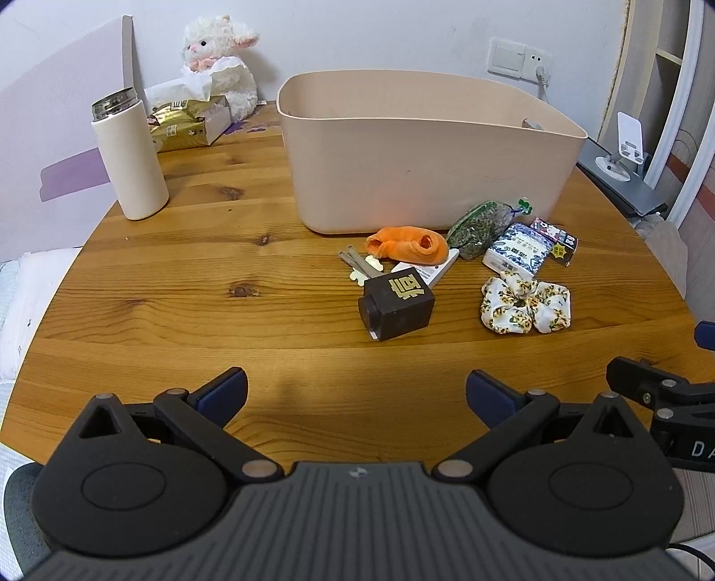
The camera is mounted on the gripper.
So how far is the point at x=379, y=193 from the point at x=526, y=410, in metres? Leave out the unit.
0.217
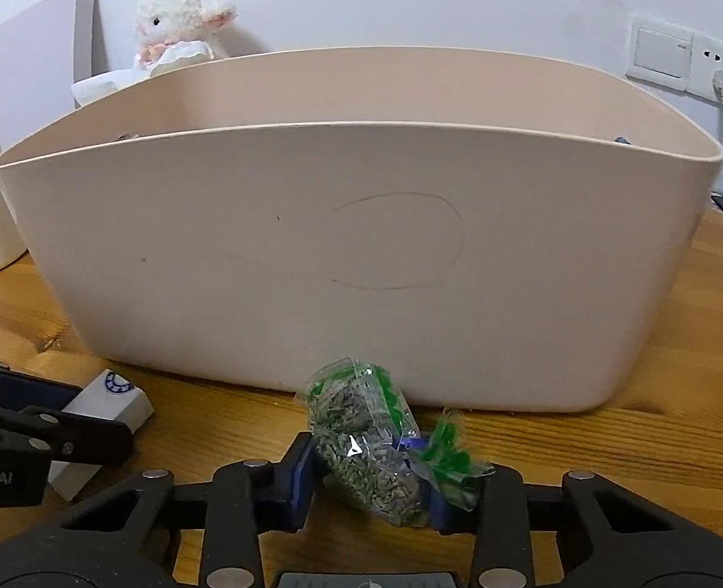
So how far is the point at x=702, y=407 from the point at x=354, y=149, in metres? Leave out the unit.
0.198
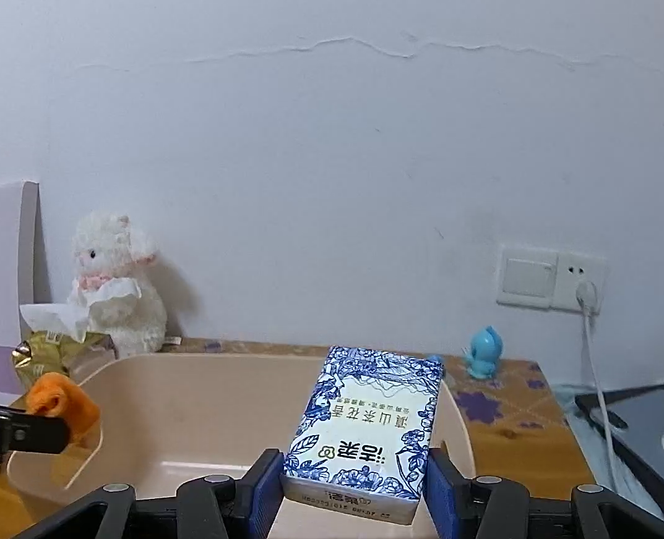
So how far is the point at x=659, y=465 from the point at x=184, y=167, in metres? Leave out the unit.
0.798
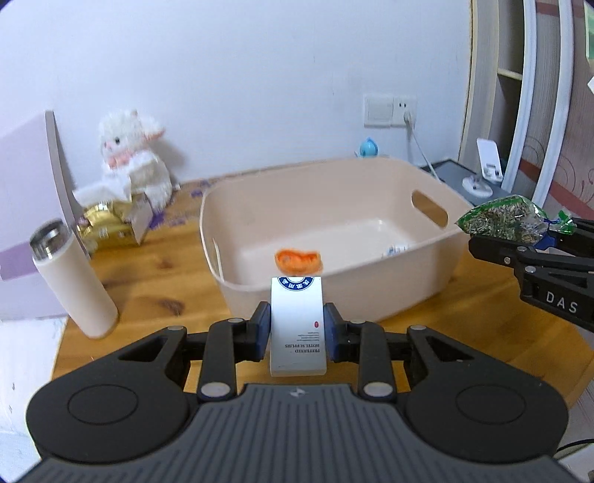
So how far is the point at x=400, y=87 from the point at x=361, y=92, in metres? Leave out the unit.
0.126
